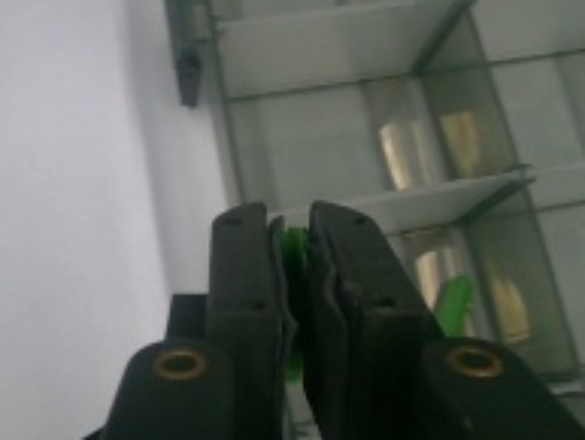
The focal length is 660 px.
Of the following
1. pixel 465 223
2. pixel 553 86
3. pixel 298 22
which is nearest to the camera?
pixel 298 22

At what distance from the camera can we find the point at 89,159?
18.8 cm

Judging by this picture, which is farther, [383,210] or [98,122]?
[98,122]

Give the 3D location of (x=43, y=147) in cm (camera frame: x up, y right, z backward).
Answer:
(2.1, -7.3, -18.7)

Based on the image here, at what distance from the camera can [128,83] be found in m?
0.195

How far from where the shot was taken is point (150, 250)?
18.3 centimetres

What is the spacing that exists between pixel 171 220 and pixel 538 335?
99mm

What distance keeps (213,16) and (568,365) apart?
0.373 ft

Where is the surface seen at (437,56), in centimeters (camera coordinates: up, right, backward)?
(4.6, 4.0, -18.9)

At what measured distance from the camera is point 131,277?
0.181 metres

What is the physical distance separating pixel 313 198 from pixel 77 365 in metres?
0.081

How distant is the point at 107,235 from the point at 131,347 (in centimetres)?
3.2

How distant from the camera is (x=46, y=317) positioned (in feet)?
0.573

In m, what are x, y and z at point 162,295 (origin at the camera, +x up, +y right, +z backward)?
(-0.021, -0.036, -0.181)

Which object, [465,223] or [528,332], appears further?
[465,223]

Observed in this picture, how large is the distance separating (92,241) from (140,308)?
2.4 cm

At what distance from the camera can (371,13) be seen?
0.543 ft

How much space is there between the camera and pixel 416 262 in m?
0.191

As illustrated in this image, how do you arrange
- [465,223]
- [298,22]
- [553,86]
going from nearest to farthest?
[298,22] < [465,223] < [553,86]

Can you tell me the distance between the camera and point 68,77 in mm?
193

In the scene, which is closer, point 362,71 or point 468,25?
point 468,25

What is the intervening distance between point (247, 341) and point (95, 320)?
0.119 metres

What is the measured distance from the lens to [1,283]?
0.175m
